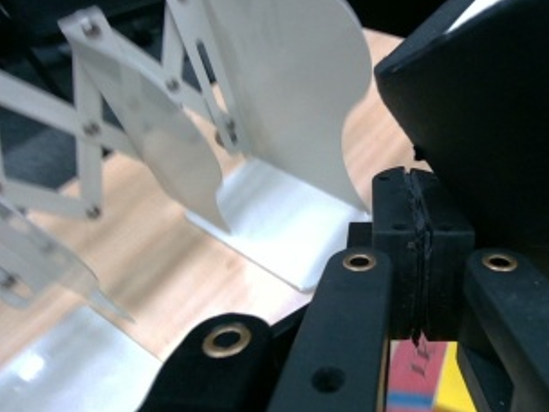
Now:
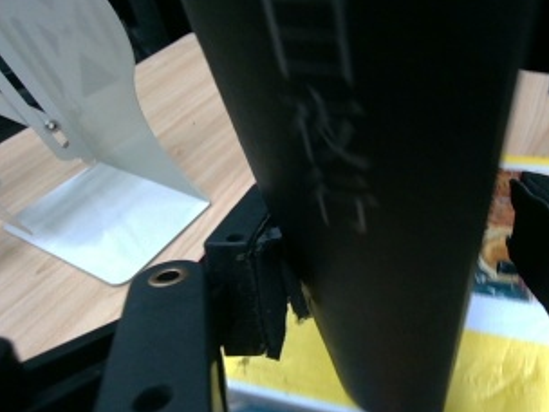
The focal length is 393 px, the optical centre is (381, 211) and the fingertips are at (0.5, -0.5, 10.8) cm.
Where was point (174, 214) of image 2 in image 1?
[336, 224]
